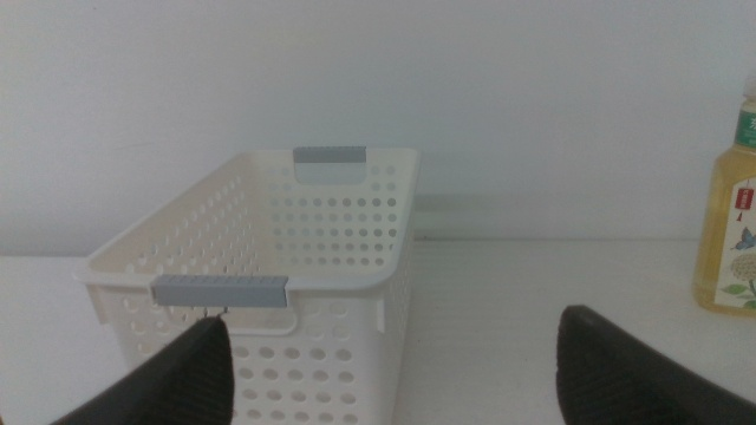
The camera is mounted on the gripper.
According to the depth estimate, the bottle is 454 millimetres from the camera.
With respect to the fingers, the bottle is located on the right.
